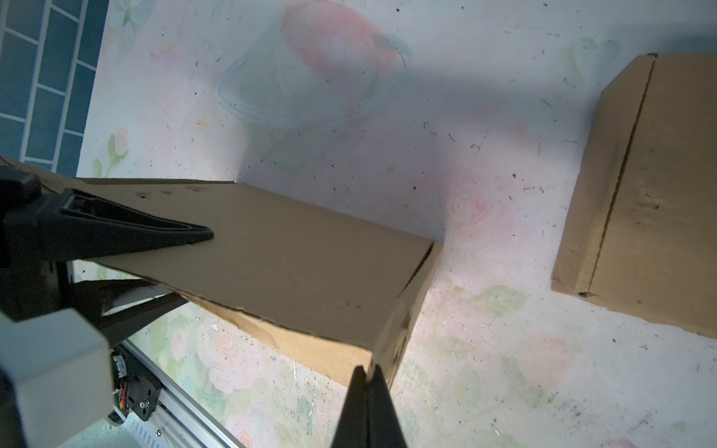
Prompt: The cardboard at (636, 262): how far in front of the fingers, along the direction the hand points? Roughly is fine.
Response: Approximately 3 inches

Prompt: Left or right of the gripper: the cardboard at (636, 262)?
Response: Right

